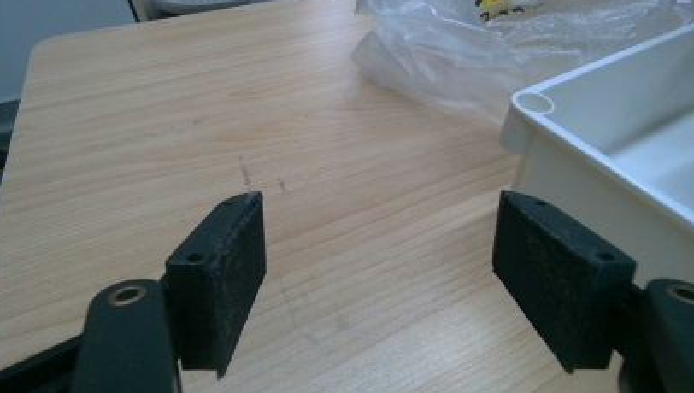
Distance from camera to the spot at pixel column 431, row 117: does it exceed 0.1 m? yes
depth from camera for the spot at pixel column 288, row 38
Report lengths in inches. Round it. 15 in
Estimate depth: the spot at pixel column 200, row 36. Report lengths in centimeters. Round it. 38 cm
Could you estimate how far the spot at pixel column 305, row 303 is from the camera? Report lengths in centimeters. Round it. 19 cm
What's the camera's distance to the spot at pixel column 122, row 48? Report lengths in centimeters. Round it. 37 cm
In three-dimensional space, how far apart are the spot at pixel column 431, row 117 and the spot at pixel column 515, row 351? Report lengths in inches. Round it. 7 in
